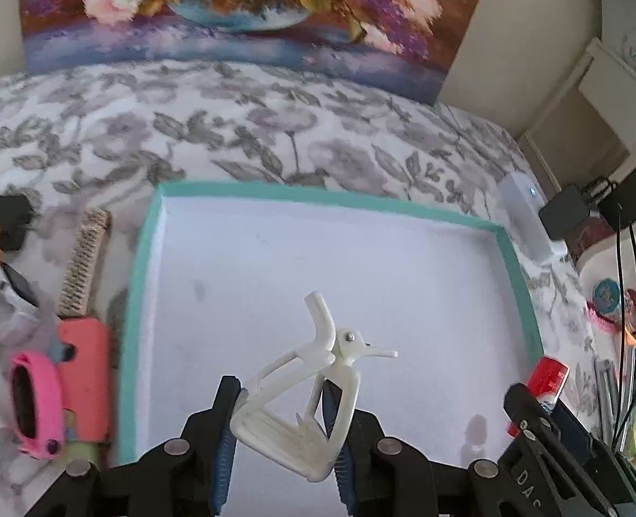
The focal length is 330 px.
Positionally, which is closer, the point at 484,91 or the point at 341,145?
the point at 341,145

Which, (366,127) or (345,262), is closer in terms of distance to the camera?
(345,262)

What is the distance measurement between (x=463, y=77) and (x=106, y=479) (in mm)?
607

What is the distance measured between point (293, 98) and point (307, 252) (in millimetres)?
205

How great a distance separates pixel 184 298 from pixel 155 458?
0.136 m

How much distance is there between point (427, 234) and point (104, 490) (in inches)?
10.81

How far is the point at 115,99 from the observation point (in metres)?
0.272

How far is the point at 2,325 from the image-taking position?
125 millimetres

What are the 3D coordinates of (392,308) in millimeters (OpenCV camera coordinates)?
(53, 34, 225)

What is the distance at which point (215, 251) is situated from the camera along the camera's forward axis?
0.209 meters

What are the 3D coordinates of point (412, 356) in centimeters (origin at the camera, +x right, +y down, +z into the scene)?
(6.6, 6.5, 21.1)

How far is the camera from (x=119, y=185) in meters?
0.218

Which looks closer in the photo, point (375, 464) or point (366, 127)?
point (375, 464)

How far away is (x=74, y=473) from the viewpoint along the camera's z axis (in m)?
0.049

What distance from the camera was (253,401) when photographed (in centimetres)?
8.9

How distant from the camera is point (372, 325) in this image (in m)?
0.214

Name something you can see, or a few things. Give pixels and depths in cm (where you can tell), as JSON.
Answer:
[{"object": "white hair clip", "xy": [306, 404]}, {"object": "teal-rimmed box", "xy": [514, 276], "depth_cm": 25.7}]

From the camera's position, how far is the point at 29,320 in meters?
0.139
